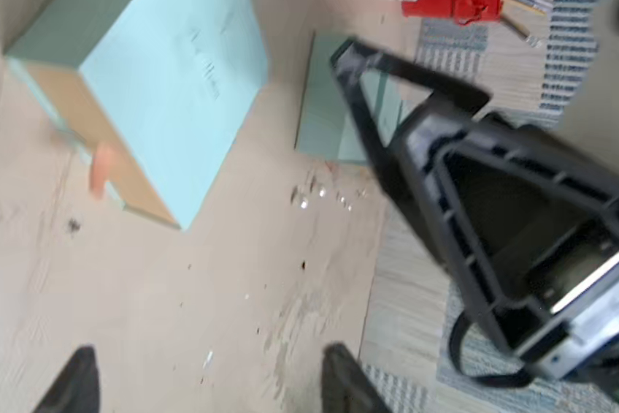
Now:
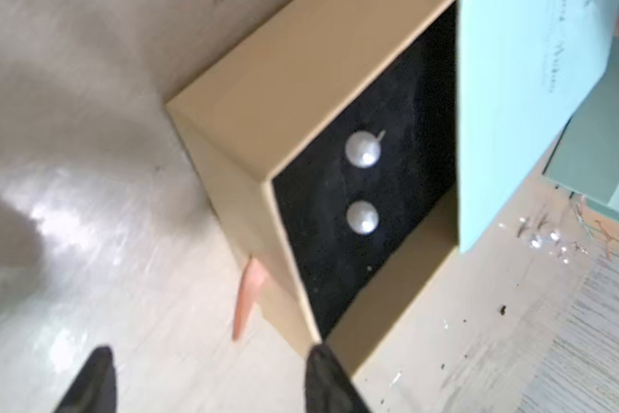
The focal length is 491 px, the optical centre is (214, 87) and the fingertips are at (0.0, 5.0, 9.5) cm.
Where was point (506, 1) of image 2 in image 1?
[133, 59]
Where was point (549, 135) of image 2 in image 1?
[232, 128]
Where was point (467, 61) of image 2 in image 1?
[111, 109]
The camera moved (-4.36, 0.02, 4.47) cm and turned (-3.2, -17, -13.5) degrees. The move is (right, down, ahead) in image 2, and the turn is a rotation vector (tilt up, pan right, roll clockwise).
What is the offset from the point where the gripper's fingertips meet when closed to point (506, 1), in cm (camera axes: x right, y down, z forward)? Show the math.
Match in image 1: (133, 59)
Lens distortion: small
Corrected for the turn = (133, 59) rotated by (3.2, 17, 13.5) degrees = (291, 31)
Disparity in x = 291 - 506 = -215 px
Pixels from centre = 291 - 214 = 77 px
Depth = (focal length · move right - pixels from centre · move ahead) / disparity = (491 · (-4.36) - 77 · 4.47) / (-215) = (-2140.76 - 344.19) / (-215) = -2484.95 / (-215) = 11.6 cm
Right of the camera = (x - centre x) · depth / focal length = (506 - 214) · 11.6 / 491 = 6.9 cm
Down from the camera = (y - centre y) · depth / focal length = (1 - 87) · 11.6 / 491 = -2.0 cm
Offset = (right, down, depth) - fingertips = (6.9, -2.0, 11.6) - (0.0, 5.0, 9.5) = (6.9, -7.0, 2.1) cm
Between the fingers? no
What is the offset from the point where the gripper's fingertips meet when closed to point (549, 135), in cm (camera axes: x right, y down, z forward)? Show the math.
Match in image 1: (232, 128)
Lens distortion: small
Corrected for the turn = (232, 128) rotated by (3.2, 17, 13.5) degrees = (375, 123)
Disparity in x = 375 - 549 = -174 px
Pixels from centre = 375 - 214 = 161 px
Depth = (focal length · move right - pixels from centre · move ahead) / disparity = (491 · (-4.36) - 161 · 4.47) / (-174) = (-2140.76 - 719.67) / (-174) = -2860.43 / (-174) = 16.4 cm
Right of the camera ≈ 11.3 cm
Down from the camera ≈ 1.5 cm
Offset = (right, down, depth) - fingertips = (11.3, 1.5, 16.4) - (0.0, 5.0, 9.5) = (11.3, -3.5, 6.9) cm
Between the fingers? no
